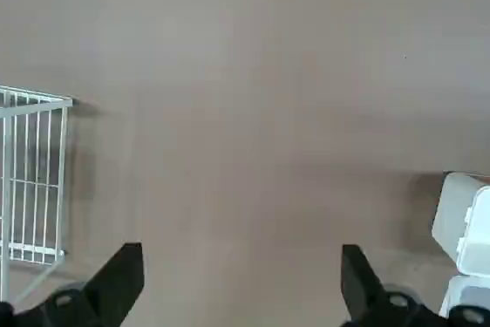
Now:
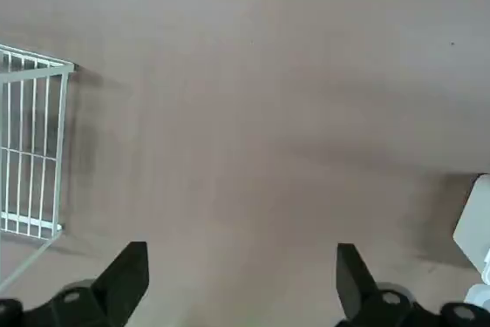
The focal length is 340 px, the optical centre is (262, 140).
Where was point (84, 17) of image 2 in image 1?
[80, 57]
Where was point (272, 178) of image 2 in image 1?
[258, 190]
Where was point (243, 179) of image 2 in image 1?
[231, 193]
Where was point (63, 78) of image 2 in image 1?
[63, 111]
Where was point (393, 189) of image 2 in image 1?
[371, 193]
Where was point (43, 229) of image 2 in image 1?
[46, 256]
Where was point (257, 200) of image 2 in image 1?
[246, 212]
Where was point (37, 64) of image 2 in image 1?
[40, 101]
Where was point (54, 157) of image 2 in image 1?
[56, 184]
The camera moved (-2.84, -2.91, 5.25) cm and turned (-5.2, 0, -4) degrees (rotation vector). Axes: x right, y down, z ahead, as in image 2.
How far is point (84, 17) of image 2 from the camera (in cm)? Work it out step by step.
Match in image 1: (80, 57)
Lens distortion: small
Corrected for the turn = (80, 57) rotated by (5.2, 0, 4) degrees = (82, 10)
Parallax in y = 10 − 17 = -7 px, too small to triangulate
Depth by eye ≈ 50.6 cm
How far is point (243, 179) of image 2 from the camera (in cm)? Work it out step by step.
Match in image 1: (231, 193)
Lens distortion: small
Corrected for the turn = (231, 193) rotated by (5.2, 0, 4) degrees = (229, 160)
Parallax in y = 160 − 179 = -19 px
Pixels from centre = 160 − 140 = 20 px
Depth = (focal length × move down − pixels from centre × move ahead) / parallax = (340 × (-2.91) − 20 × 5.25) / (-19) = (-989.4 − 105) / (-19) = -1094.4 / (-19) = 57.6 cm
